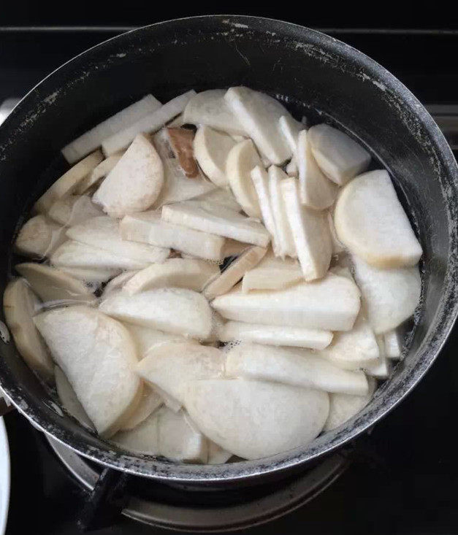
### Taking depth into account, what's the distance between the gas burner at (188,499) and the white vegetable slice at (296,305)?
Just about 12.7 cm.

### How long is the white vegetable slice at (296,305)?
Around 7.4 cm, longest side.

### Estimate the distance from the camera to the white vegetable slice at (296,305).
The camera is 44.9 cm from the white vegetable slice at (296,305).

